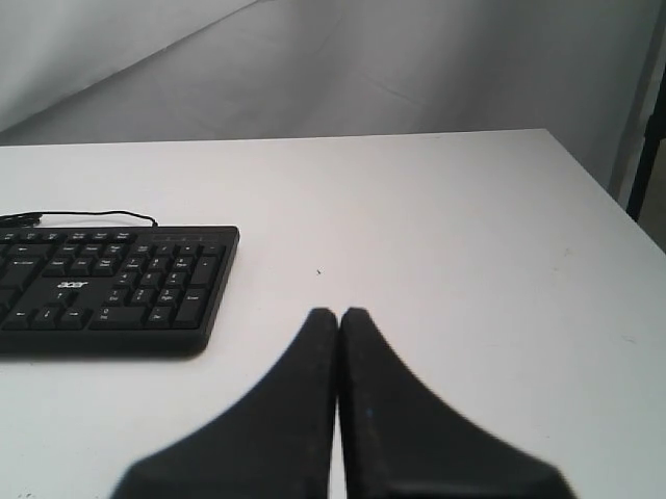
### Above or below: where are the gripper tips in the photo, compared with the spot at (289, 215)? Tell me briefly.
The gripper tips appear below the spot at (289, 215) in the photo.

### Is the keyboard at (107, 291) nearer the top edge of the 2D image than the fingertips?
Yes.

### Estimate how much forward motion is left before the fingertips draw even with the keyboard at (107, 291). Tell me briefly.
The keyboard at (107, 291): 0.251 m.

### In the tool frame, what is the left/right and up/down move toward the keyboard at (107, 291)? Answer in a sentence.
It's 0.169 m to the left and 0.108 m down.

